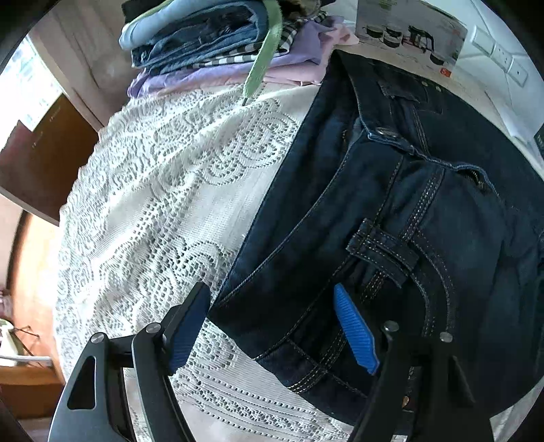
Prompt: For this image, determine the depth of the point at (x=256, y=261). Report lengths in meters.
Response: Approximately 0.130 meters

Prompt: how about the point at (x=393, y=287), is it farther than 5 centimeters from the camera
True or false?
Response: True

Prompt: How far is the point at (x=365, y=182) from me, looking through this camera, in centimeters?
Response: Approximately 13.3 centimeters

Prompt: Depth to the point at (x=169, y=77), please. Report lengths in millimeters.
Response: Approximately 203 millimeters

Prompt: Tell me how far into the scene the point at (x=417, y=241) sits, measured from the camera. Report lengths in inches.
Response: Approximately 4.6 inches

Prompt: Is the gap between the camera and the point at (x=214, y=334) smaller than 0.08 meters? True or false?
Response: False

